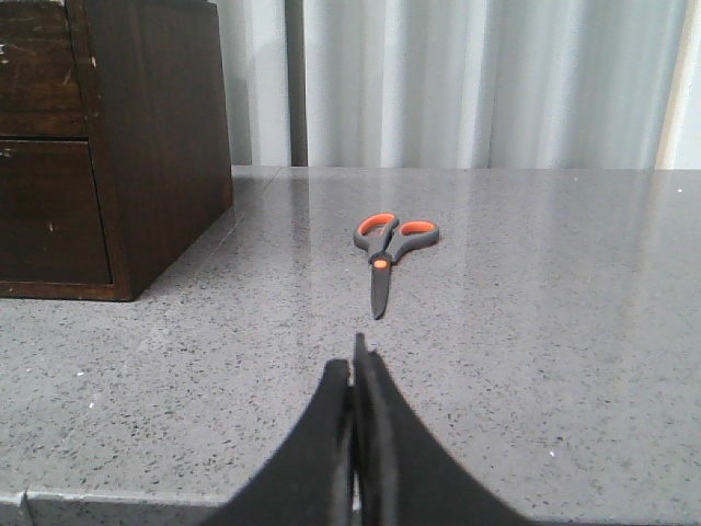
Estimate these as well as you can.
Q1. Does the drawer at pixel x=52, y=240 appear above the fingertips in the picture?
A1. yes

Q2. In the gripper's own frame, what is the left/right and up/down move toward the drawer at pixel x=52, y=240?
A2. left 8.0 in; down 2.0 in

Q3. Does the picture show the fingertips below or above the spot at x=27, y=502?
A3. above

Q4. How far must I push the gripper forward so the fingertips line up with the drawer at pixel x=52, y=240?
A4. 9.7 in

